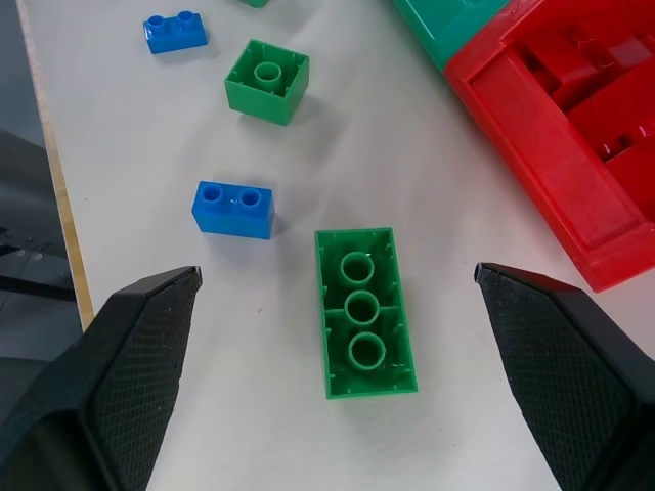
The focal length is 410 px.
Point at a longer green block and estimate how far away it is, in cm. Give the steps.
Position in the image: (364, 312)
Edges: (359, 230), (372, 395)
Size in pixels = sqrt((372 - 359)^2 + (395 - 230)^2) = 166 px
Physical size ≈ 6.6 cm
Depth = focal length * physical size / size in pixels = 410 * 6.6 / 166 = 16.3 cm
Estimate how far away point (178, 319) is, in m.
0.089
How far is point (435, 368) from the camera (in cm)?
16.3
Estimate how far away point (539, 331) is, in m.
0.077
